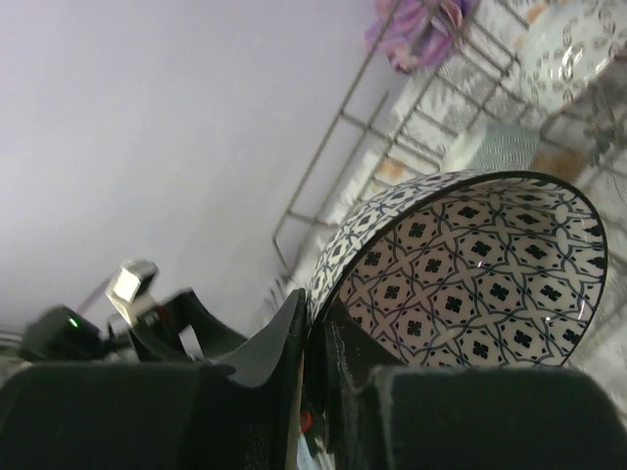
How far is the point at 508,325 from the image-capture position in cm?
17.4

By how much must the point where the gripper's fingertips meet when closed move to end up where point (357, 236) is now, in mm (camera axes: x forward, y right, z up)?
(-30, 13, 20)

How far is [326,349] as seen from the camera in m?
0.082

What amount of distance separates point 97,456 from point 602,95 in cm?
52.1

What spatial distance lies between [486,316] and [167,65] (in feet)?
2.091

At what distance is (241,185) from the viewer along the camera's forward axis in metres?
0.772

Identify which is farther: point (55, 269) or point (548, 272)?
point (55, 269)

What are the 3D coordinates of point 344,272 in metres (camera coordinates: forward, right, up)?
(0.112, 0.008, -0.010)

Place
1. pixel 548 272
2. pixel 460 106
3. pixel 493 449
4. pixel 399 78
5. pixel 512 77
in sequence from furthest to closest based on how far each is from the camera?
1. pixel 399 78
2. pixel 460 106
3. pixel 512 77
4. pixel 548 272
5. pixel 493 449

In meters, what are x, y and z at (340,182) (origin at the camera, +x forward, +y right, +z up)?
(0.809, 0.049, 0.120)

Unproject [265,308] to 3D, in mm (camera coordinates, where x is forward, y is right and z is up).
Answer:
(946, -128, -171)

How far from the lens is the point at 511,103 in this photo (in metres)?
0.500

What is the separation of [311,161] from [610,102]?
506mm

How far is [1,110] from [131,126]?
183 millimetres

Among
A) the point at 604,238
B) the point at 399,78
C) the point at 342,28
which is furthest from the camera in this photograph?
the point at 399,78

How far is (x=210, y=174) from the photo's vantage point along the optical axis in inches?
29.20

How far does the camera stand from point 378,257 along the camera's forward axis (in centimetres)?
17.5

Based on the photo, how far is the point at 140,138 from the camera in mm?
670

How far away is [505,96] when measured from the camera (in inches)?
20.15

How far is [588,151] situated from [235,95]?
53.9 cm

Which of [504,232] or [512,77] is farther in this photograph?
[512,77]

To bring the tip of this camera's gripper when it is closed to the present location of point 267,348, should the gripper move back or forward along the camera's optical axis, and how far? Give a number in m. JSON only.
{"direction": "back", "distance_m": 0.067}

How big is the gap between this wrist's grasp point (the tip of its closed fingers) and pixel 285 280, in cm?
76.3

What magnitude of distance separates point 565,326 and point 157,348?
392 mm

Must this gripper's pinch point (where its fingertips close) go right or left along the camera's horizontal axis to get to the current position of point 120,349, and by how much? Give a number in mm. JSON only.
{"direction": "left", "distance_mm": 239}

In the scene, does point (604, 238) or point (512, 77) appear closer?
point (604, 238)

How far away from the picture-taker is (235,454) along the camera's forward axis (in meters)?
0.038
